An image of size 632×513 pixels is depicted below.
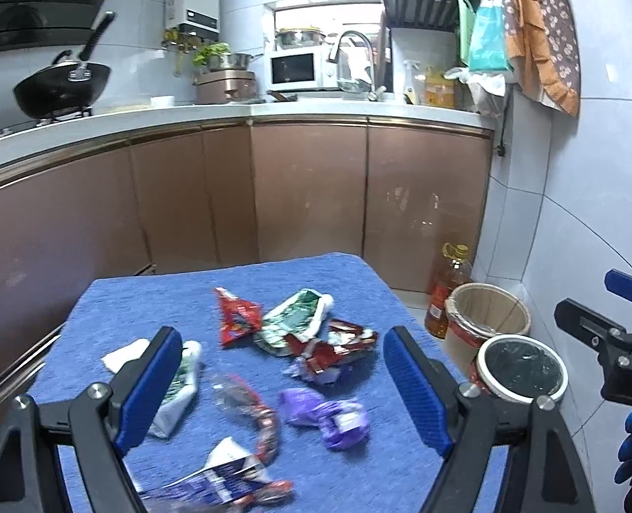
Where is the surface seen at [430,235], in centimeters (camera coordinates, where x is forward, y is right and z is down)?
(105.5, 43.0, -7.6)

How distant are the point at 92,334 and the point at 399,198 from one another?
0.991m

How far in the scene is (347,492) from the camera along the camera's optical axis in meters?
0.211

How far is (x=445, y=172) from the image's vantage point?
94.1cm

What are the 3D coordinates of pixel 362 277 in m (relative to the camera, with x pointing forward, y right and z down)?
(0.558, 0.087, 0.039)

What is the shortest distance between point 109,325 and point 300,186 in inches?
33.87

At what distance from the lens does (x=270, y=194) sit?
1159 millimetres

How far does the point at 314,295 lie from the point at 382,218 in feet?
2.334

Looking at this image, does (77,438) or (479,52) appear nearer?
(77,438)

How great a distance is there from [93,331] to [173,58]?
4.794ft

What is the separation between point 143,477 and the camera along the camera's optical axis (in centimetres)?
19.6

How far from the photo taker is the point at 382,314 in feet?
1.503

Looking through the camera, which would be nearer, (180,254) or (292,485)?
(292,485)

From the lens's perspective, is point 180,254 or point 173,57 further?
point 173,57

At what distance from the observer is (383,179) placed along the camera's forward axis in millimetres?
1018

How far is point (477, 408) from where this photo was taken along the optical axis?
2.67 inches

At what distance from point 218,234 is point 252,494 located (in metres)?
0.880

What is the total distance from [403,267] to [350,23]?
138.7 centimetres

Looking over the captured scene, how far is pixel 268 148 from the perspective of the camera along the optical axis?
42.41 inches

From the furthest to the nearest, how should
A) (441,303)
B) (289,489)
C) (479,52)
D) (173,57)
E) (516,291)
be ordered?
(173,57) > (441,303) > (516,291) > (479,52) > (289,489)

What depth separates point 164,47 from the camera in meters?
1.086

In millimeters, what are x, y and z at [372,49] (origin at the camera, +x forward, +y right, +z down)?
(1235, 321, -1046)

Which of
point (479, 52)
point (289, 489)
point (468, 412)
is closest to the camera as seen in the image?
point (468, 412)
